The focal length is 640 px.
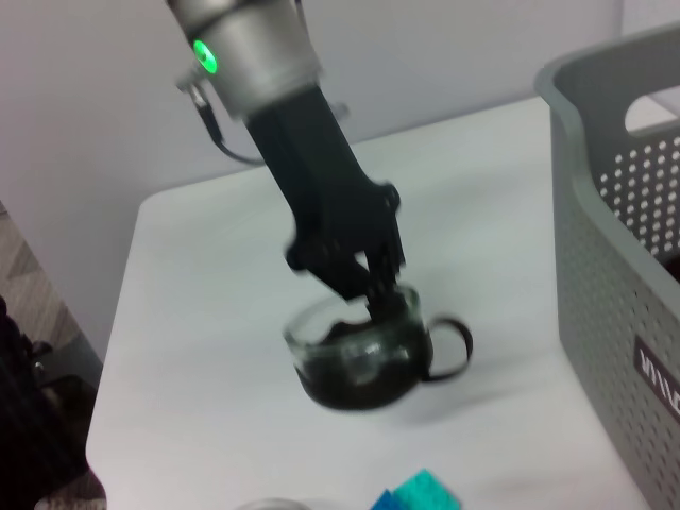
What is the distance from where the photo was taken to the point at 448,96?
0.756m

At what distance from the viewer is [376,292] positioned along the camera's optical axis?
0.383 meters

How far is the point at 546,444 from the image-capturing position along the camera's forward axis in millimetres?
389

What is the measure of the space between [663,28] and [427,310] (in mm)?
249

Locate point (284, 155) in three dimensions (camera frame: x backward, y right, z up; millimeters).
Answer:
(-349, -34, 56)

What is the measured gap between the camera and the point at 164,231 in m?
0.702

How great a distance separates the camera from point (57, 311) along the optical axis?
6.165 feet

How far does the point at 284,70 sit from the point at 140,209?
46.7cm

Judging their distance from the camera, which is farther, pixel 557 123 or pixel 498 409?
pixel 498 409

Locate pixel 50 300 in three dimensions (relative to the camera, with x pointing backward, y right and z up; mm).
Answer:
(-1941, -884, -125)

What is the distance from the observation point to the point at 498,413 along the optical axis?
0.414 meters

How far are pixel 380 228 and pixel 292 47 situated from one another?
109 millimetres

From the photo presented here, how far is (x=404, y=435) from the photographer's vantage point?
1.368ft

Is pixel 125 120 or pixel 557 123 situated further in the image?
pixel 125 120

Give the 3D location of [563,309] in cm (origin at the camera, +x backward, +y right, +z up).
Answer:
(-41.7, 14.0, -3.3)

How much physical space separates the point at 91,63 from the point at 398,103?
335 mm

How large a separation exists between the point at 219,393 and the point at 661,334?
316mm

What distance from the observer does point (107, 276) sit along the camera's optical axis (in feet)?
2.772

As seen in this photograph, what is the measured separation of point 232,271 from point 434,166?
244 mm

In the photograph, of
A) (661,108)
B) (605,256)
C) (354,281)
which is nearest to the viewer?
(605,256)

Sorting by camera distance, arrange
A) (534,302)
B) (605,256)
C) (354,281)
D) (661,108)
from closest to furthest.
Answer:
(605,256)
(354,281)
(534,302)
(661,108)

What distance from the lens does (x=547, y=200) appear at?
59.4cm

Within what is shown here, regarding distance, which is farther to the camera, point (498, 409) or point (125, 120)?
point (125, 120)
